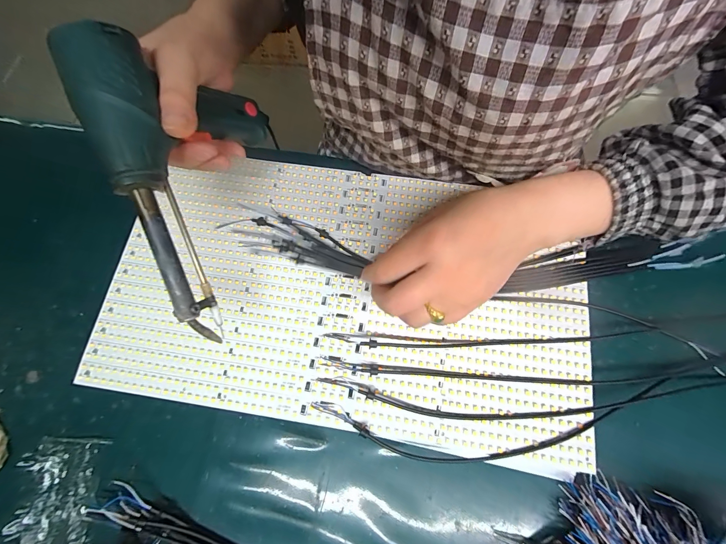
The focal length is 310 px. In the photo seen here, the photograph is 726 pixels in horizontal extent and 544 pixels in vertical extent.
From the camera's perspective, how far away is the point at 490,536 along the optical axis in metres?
0.241

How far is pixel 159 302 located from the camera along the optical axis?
28.0cm

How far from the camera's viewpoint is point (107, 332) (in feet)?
0.897

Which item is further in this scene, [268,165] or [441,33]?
[268,165]

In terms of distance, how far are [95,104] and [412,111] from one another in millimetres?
187

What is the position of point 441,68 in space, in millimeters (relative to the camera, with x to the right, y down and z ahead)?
(46, -119, 182)

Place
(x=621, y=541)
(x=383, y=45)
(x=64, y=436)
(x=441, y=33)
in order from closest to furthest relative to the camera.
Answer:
(x=441, y=33), (x=383, y=45), (x=621, y=541), (x=64, y=436)

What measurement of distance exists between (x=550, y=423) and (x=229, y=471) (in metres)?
0.259

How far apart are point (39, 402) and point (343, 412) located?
0.268 meters

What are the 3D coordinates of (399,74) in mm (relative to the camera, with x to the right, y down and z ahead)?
(22, -122, 193)

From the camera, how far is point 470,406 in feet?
0.821

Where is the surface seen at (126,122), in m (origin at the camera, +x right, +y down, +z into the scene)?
(-0.132, -0.084, 0.175)

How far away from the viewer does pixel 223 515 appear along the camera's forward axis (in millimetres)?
247

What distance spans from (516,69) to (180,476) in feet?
1.201

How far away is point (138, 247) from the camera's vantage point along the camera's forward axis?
296 millimetres

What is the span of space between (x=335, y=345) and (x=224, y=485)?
141mm

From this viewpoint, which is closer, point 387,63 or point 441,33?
point 441,33

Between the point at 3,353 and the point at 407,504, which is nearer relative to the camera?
the point at 407,504

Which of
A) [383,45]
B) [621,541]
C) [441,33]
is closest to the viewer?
[441,33]

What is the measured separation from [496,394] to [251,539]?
22.3cm

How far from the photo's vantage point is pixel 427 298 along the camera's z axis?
217 millimetres

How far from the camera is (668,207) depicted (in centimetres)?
21.2

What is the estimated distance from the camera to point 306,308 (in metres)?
0.276
